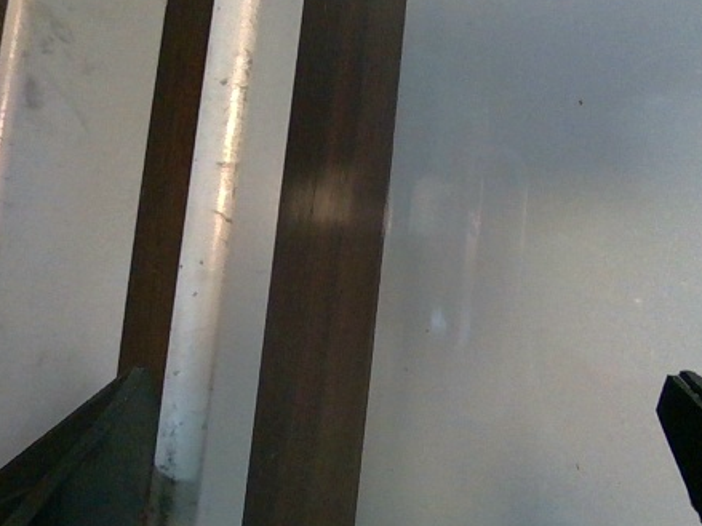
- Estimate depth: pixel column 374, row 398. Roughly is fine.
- roughly 10 in
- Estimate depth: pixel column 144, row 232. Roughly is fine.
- roughly 4 in
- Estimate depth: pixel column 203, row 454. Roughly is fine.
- roughly 3 in
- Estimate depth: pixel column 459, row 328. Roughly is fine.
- roughly 10 in
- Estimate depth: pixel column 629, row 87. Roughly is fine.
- roughly 9 in
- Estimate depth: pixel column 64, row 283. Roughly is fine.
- roughly 4 in
